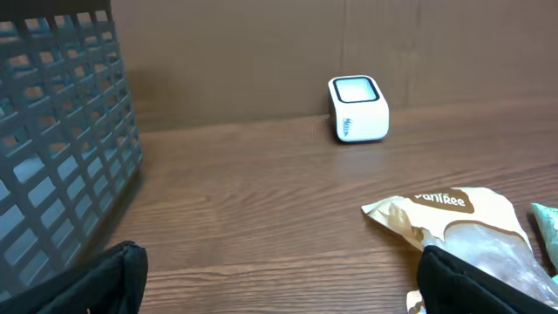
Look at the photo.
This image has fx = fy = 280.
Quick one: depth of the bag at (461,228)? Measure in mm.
I'd estimate 265 mm.
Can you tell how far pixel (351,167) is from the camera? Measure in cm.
Pixel (351,167) sits about 43.6 cm away.
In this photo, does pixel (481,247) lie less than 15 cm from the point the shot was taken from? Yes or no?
No.
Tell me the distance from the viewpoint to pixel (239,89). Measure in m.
Pixel (239,89) sits about 0.593 m away.
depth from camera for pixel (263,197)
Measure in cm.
It's 38.9 cm away.
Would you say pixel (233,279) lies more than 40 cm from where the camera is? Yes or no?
No.
